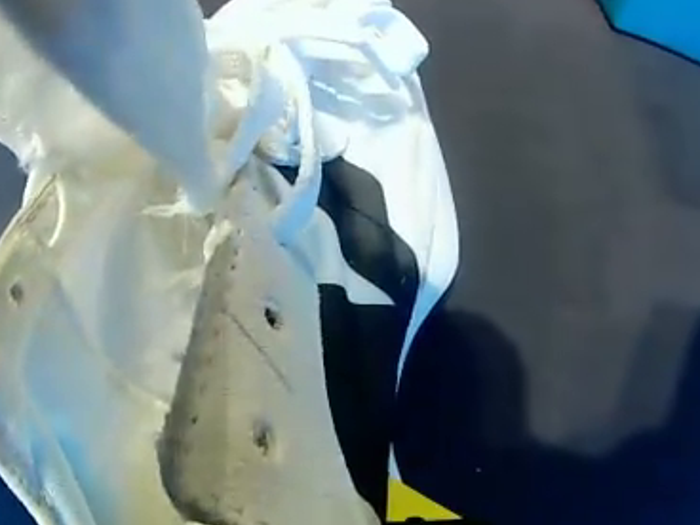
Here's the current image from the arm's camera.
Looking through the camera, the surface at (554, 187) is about 18.0cm away.
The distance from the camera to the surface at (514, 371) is 15.8cm.
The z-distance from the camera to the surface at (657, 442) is 13.8cm.
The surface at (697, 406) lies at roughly 14.0cm from the camera.
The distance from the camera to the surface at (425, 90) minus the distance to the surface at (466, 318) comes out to 3.6cm.
